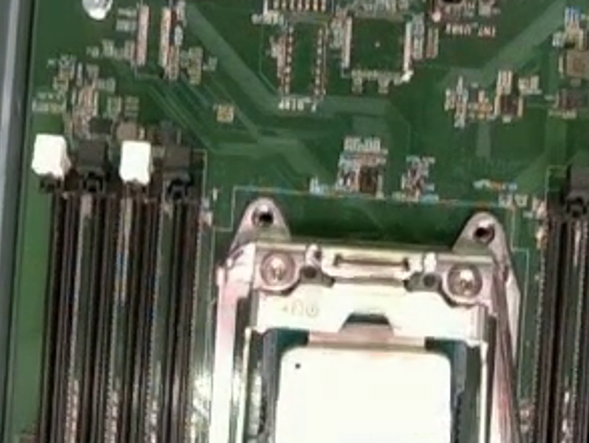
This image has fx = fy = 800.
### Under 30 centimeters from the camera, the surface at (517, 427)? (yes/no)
Yes

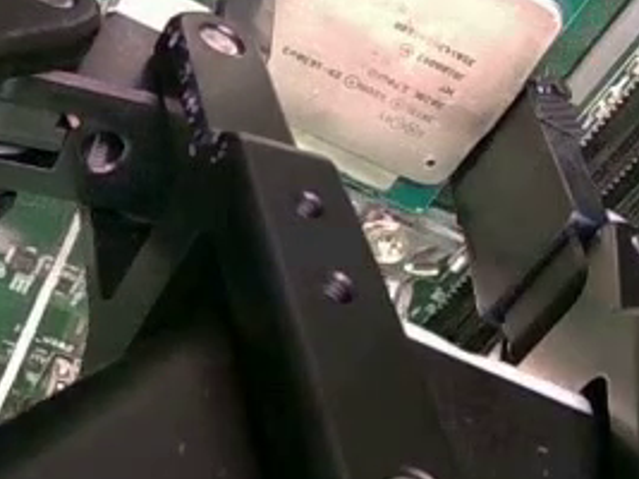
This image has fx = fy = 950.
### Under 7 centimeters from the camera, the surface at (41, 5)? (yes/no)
No

